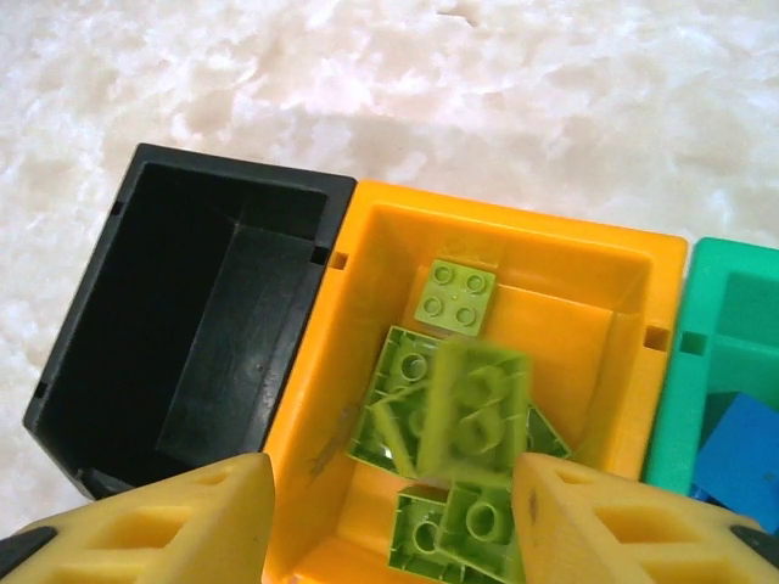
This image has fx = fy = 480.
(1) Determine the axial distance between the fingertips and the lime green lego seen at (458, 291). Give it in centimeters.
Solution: 13.7 centimeters
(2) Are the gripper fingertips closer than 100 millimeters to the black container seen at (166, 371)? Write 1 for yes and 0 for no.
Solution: 0
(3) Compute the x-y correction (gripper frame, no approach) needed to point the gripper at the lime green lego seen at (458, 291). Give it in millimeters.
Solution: right: 32 millimeters, down: 24 millimeters
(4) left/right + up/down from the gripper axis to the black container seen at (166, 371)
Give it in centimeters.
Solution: left: 12.8 centimeters, down: 8.5 centimeters
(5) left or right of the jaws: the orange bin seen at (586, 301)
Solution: right
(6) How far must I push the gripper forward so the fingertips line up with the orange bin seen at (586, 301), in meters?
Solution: 0.129 meters
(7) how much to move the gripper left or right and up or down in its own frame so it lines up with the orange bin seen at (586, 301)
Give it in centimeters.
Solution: right: 9.1 centimeters, down: 2.5 centimeters
